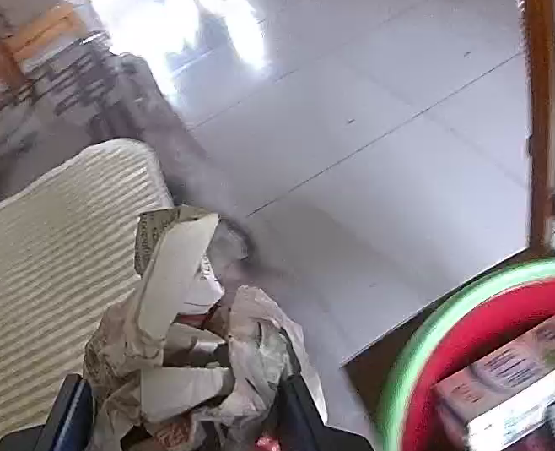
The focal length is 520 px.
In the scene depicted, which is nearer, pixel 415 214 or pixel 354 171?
pixel 415 214

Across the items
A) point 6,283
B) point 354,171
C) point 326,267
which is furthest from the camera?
point 354,171

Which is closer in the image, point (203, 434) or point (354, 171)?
point (203, 434)

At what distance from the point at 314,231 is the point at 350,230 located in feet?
0.33

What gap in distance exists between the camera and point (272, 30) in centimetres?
229.4

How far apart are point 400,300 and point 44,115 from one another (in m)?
0.84

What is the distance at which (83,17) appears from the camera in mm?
1876

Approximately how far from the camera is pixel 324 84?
1.83m

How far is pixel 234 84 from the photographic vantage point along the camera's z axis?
81.42 inches

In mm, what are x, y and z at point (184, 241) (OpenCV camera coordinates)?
(-19, 3, 107)

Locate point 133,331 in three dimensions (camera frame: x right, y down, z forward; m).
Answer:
(-0.028, 0.021, 0.099)

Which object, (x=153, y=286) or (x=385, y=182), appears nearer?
(x=153, y=286)

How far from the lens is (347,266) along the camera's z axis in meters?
1.25

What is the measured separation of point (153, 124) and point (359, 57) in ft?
5.16

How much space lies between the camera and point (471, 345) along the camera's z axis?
324 millimetres

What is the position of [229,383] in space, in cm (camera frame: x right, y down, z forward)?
(-0.9, 3.1, 10.0)

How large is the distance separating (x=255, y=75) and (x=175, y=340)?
205.5cm

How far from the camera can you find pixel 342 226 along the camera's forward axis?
1.34 m

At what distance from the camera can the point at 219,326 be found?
11.3cm

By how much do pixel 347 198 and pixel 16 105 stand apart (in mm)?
934

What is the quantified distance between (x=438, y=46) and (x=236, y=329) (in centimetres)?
187.8

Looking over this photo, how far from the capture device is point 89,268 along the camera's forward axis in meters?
0.34

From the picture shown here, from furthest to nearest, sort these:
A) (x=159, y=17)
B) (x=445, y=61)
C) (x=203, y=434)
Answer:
(x=159, y=17), (x=445, y=61), (x=203, y=434)
